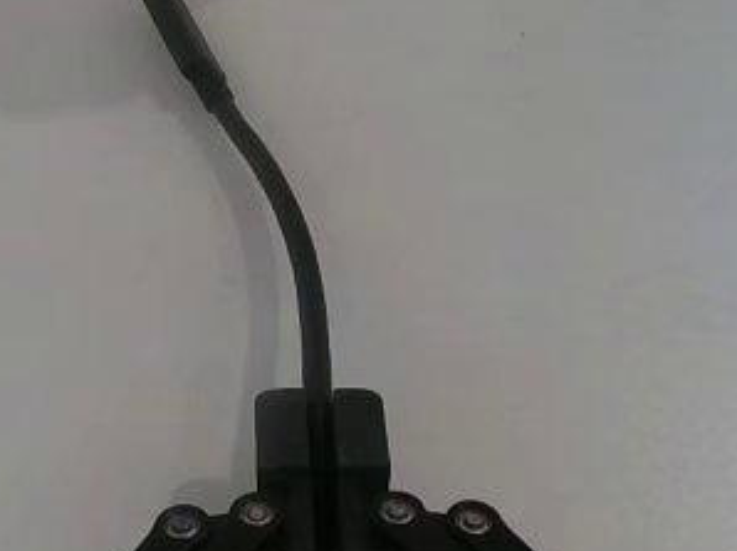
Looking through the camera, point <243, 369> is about 206 mm away.
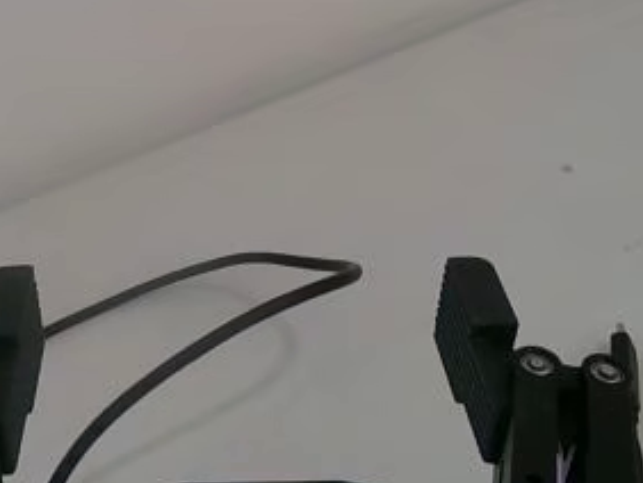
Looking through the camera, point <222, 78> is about 612 mm away.
